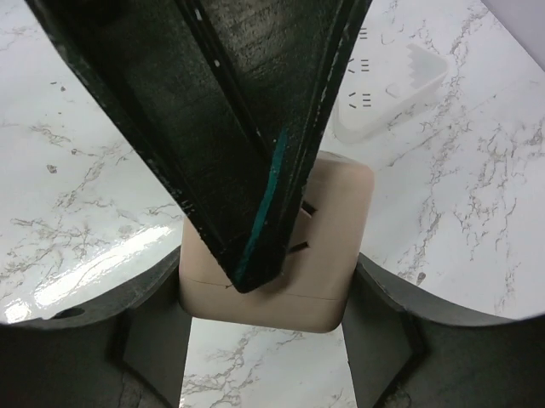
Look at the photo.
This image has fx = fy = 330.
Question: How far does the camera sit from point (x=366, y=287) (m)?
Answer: 0.10

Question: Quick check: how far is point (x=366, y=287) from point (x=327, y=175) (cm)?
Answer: 4

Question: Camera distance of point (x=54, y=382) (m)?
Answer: 0.05

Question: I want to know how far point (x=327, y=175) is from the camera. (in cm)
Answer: 10

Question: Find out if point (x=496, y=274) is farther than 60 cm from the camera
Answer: No.

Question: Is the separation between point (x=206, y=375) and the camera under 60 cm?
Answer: Yes.

